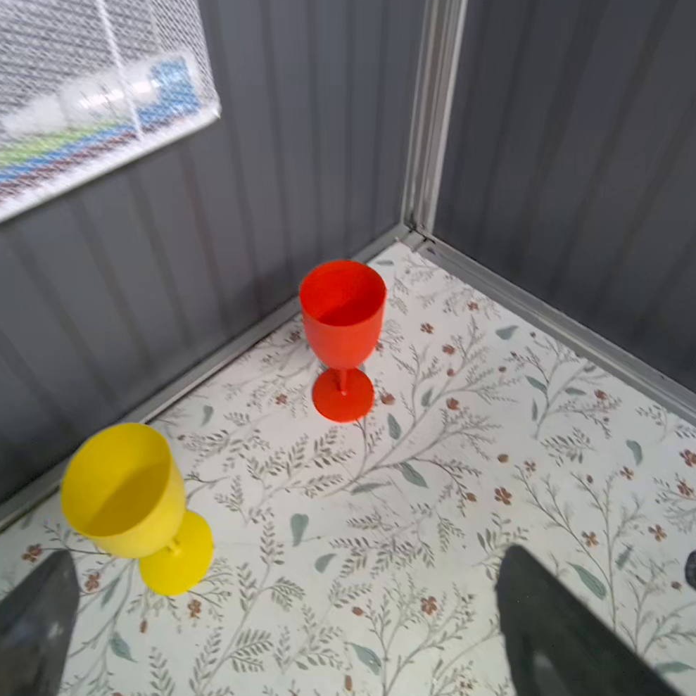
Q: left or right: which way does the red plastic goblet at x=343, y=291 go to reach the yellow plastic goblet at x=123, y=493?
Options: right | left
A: left
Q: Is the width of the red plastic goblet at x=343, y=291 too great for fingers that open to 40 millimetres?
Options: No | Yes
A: Yes
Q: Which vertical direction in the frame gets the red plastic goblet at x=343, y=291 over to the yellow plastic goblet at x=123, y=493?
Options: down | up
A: down
